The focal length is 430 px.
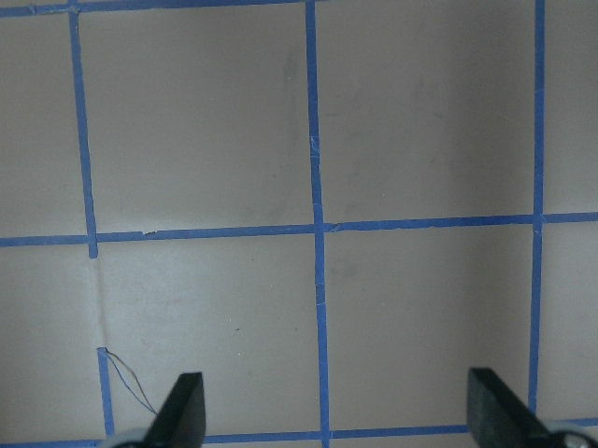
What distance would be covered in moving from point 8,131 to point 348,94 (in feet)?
1.170

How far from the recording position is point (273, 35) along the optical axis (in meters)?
0.441

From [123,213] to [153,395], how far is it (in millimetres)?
210

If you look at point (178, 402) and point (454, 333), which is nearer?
point (178, 402)

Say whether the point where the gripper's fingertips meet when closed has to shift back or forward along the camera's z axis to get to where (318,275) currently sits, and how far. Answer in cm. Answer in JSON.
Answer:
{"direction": "forward", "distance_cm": 31.7}

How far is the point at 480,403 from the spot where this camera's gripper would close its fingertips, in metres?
0.051

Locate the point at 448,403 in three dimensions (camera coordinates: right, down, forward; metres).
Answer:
(0.172, 0.206, 0.500)

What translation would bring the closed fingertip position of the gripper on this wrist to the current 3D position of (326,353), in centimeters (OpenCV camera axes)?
(1.8, 8.7, 32.9)

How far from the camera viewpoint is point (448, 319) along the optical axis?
48.6 centimetres

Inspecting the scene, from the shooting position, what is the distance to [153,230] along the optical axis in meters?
0.468

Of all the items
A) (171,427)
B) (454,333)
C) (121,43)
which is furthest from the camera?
(454,333)

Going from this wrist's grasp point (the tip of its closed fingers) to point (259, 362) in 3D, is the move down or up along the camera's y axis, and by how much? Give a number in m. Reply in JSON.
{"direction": "down", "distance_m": 0.097}

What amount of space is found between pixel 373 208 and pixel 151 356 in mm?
297

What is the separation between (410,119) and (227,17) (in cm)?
21.4

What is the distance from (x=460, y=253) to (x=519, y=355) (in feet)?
0.458

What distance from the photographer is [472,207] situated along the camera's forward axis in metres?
0.469

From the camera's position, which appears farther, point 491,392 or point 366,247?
point 366,247

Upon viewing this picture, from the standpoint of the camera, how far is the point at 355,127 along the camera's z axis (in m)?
0.455

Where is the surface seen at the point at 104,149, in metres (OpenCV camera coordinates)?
(-0.206, -0.080, 0.456)

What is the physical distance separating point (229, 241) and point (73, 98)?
0.218 metres

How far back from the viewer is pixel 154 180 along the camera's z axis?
0.461 m

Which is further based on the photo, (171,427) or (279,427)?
(279,427)

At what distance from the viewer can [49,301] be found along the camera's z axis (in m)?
0.477

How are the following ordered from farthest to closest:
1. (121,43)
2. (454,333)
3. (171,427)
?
(454,333), (121,43), (171,427)

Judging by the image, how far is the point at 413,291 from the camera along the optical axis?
0.481 meters

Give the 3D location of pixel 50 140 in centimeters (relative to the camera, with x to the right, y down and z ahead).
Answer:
(-26.1, -8.9, 45.4)

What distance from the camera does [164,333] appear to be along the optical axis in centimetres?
48.4
